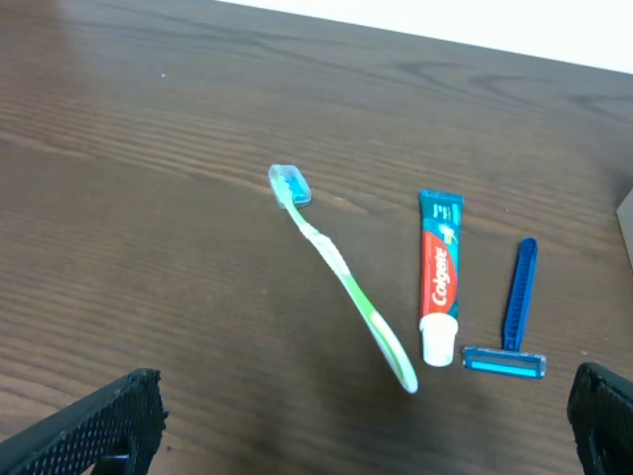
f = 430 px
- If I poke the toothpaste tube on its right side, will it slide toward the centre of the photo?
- yes
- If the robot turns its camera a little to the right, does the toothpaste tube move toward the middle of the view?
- yes
